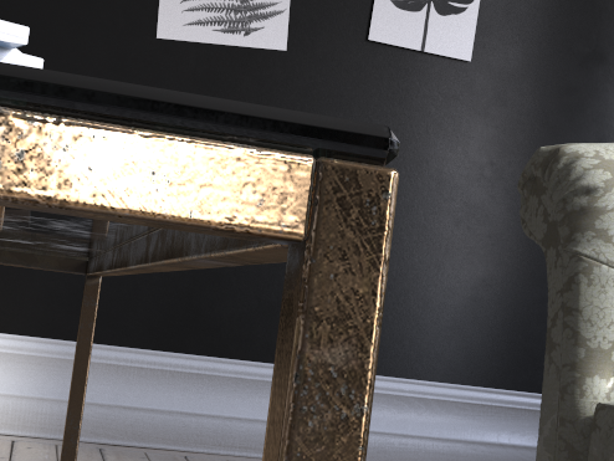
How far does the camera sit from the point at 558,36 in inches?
165

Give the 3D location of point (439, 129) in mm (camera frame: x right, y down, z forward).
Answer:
(488, -372, 4067)

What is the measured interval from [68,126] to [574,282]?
196cm

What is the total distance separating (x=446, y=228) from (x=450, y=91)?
0.51 meters

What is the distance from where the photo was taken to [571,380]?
2115 millimetres

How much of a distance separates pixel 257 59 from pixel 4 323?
1.27 m

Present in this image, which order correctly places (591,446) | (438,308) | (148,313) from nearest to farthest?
(591,446) → (148,313) → (438,308)

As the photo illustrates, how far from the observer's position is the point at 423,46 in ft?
13.3

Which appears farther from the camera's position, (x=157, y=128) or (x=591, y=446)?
(x=591, y=446)

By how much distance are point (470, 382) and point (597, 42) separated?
139 centimetres

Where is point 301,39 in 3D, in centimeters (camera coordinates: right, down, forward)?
(-2, -69, 396)

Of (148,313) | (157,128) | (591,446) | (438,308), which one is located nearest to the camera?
(157,128)

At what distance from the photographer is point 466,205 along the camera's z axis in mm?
4078

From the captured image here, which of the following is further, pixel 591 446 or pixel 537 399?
pixel 537 399

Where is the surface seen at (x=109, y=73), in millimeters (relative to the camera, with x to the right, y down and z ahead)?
(-680, -540, 3791)

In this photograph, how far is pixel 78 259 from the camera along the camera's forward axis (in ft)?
5.50

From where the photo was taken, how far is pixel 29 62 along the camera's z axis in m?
0.60

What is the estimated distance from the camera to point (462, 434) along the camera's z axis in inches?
158

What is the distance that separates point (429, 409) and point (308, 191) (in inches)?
149

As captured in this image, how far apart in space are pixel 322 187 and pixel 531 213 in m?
2.14

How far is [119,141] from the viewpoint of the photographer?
284 millimetres

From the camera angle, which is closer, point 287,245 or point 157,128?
point 157,128

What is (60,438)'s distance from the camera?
3.66 m
